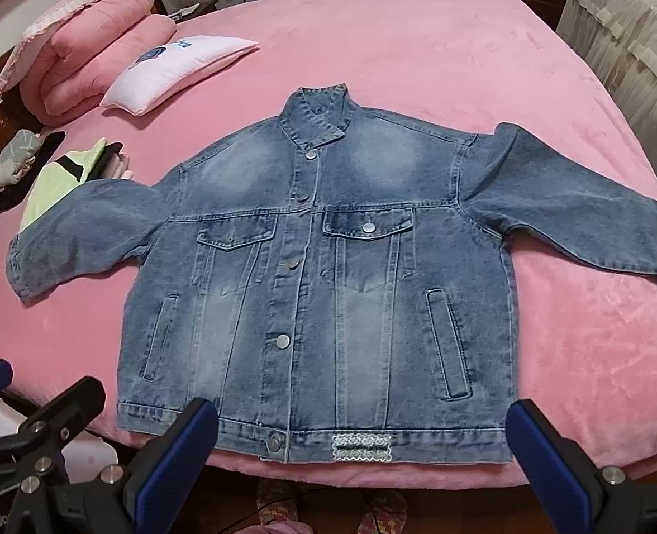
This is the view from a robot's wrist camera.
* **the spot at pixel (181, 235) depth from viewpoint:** 51 cm.
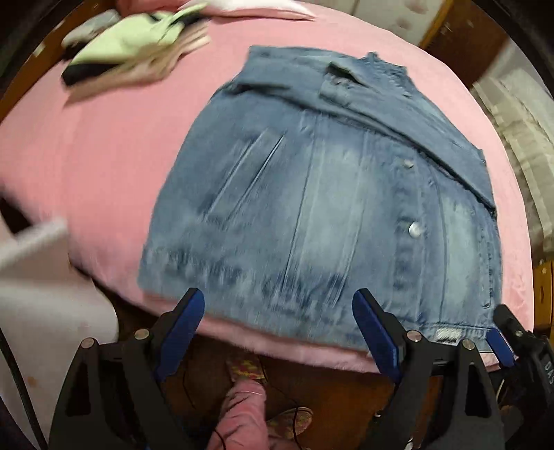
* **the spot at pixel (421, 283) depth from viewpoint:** 18 cm.
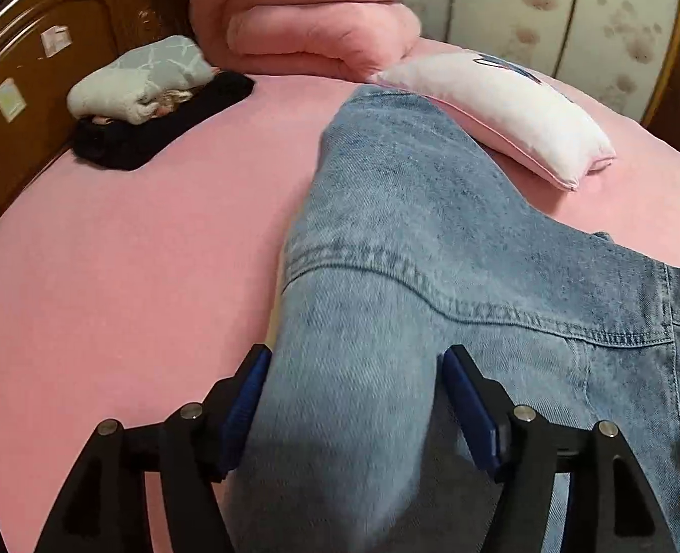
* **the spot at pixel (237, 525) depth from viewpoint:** 7 cm.
